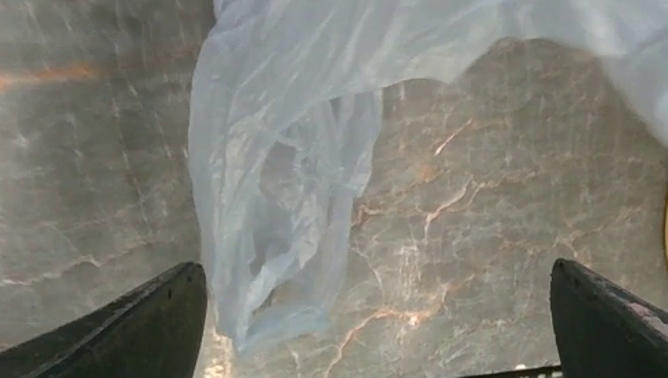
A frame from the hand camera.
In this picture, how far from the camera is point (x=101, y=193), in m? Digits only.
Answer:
0.280
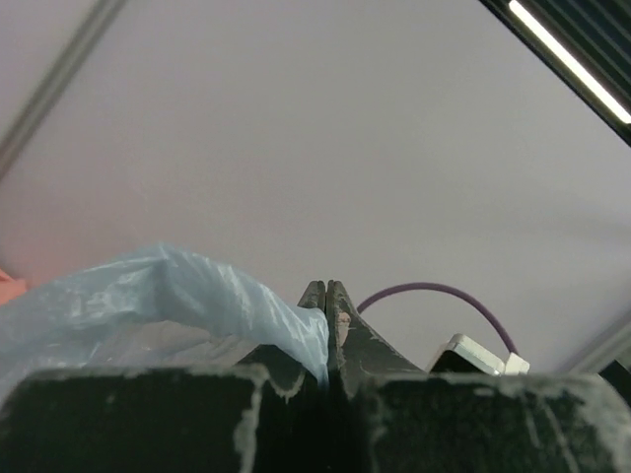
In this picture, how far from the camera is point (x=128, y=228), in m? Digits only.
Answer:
0.808
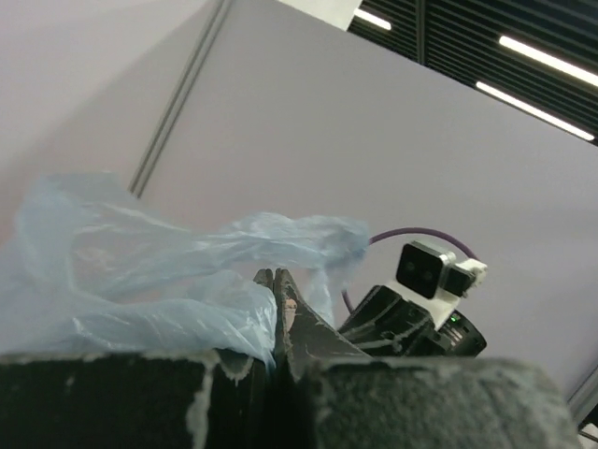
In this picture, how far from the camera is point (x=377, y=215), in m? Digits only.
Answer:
0.848
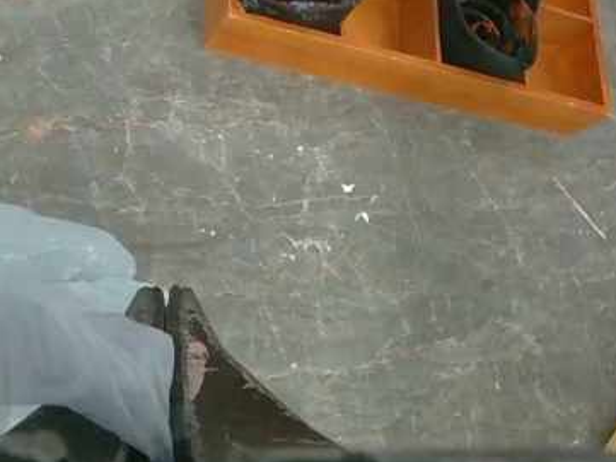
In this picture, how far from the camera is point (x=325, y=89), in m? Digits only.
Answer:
0.576
